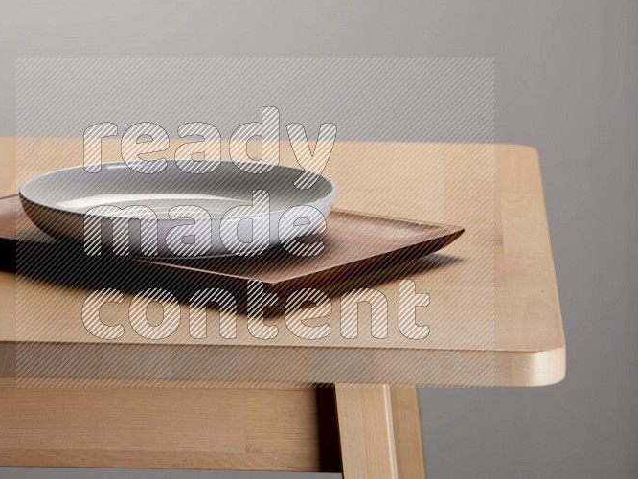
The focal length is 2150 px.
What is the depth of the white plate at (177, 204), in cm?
187.8
